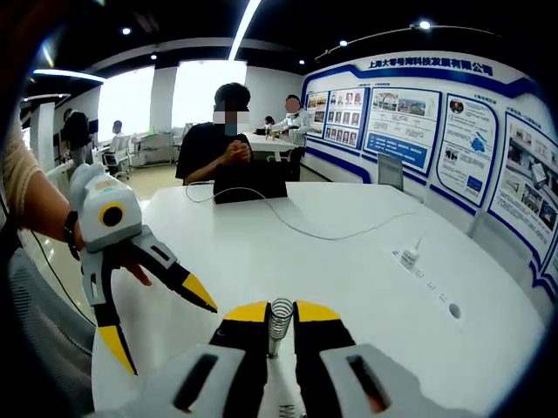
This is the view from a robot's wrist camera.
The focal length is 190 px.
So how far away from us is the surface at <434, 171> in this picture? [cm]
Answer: Estimated at 145.6 centimetres.
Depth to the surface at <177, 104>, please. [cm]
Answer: I'd estimate 319.5 centimetres.
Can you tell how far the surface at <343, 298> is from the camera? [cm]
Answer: Its depth is about 25.4 centimetres.
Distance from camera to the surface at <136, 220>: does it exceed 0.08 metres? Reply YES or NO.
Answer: YES
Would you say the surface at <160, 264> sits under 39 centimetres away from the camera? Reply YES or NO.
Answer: YES
